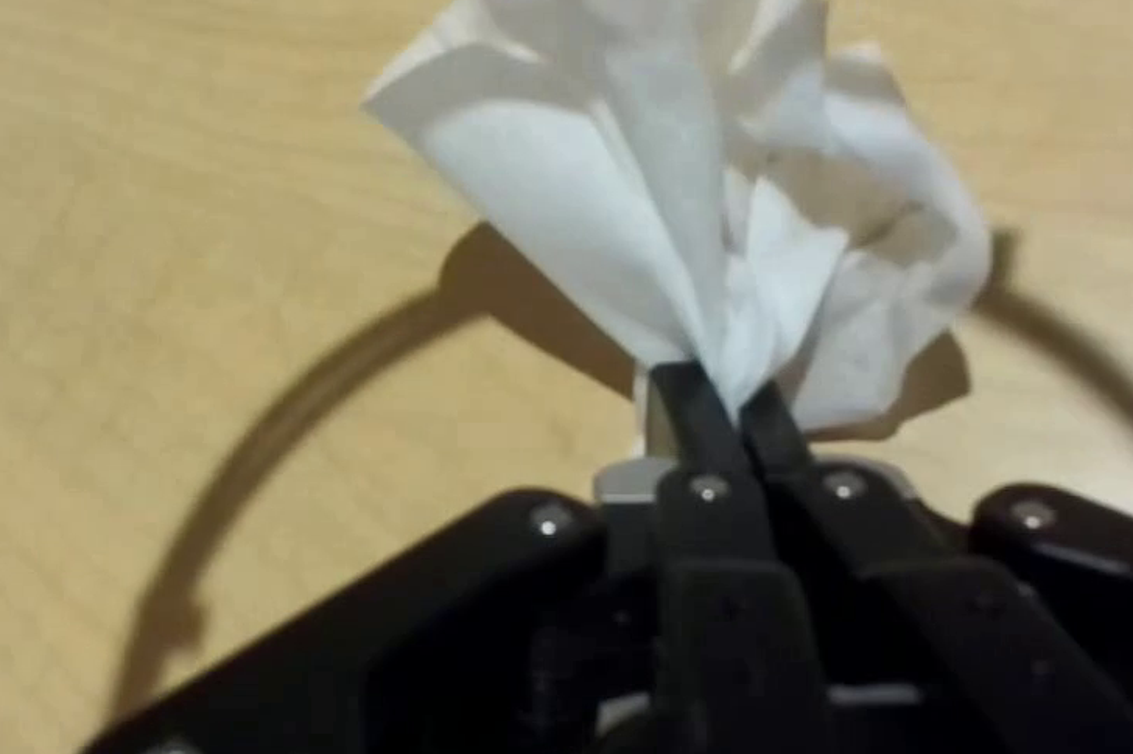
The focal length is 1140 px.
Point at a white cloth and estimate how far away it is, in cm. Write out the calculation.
Position in the image: (704, 170)
Endpoints: (576, 303), (824, 39)
Apparent size = √((824 - 576)² + (303 - 39)²) = 362 px
True size ≈ 5.1 cm
Depth = focal length × true size / apparent size = 1140 × 5.1 / 362 = 16.1 cm
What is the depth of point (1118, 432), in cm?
15.6
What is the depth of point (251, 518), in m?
0.213
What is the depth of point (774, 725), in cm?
8.3
